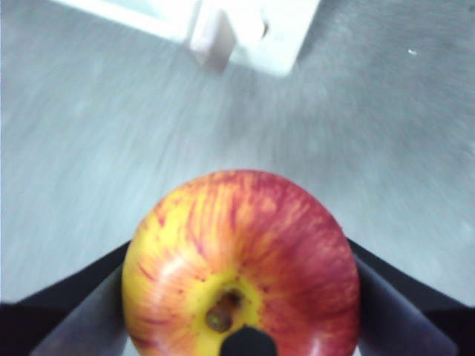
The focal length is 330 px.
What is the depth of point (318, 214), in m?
0.090
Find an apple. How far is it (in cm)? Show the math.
Position in the image: (238, 250)
Edge pixels: (124, 262), (355, 262)
Apparent size = 355 - 124 = 231 px
Actual size ≈ 6.3 cm
Distance = focal length × actual size / apparent size = 330 × 6.3 / 231 = 9.0 cm
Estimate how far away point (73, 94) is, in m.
0.204
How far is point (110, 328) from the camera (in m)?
0.095
